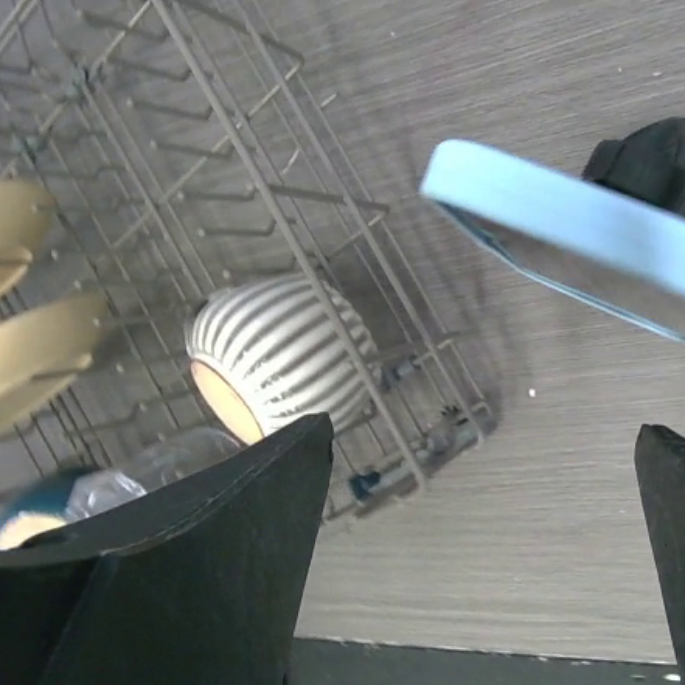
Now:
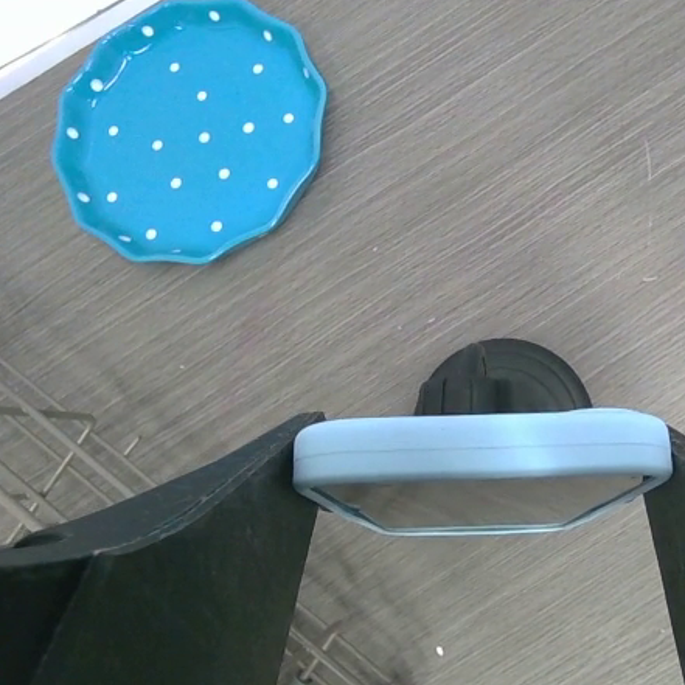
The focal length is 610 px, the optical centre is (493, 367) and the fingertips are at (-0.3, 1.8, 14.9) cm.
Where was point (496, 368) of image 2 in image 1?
out of view
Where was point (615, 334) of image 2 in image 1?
out of view
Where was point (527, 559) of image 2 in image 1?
[643, 352]
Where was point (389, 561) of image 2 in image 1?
[517, 299]
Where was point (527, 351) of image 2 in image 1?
out of view
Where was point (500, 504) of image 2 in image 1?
[627, 293]
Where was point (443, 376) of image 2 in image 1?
[624, 143]
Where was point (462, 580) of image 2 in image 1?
[576, 343]
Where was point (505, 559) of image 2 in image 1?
[623, 344]
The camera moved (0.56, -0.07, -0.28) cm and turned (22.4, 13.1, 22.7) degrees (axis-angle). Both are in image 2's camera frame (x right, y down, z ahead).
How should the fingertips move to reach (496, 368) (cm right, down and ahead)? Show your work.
Match in image 1: out of view, so can't triangulate
Estimated depth ~ 38.2 cm
Right of the camera = (x - centre x) * depth / focal length = (496 - 493) * 38.2 / 610 = 0.2 cm
Down from the camera = (y - centre y) * depth / focal length = (368 - 367) * 38.2 / 610 = 0.1 cm
Offset = (right, down, depth) - fingertips = (0.2, 0.1, 38.2) - (-0.3, 1.8, 14.9) = (0.5, -1.7, 23.3) cm
Is that point where the fingertips would close? no
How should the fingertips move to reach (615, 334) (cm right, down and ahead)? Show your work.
Match in image 1: out of view, so can't triangulate
Estimated depth ~ 38.7 cm
Right of the camera = (x - centre x) * depth / focal length = (615 - 493) * 38.7 / 610 = 7.7 cm
Down from the camera = (y - centre y) * depth / focal length = (334 - 367) * 38.7 / 610 = -2.1 cm
Offset = (right, down, depth) - fingertips = (7.7, -2.1, 38.7) - (-0.3, 1.8, 14.9) = (8.0, -3.9, 23.8) cm
Is that point where the fingertips would close? no
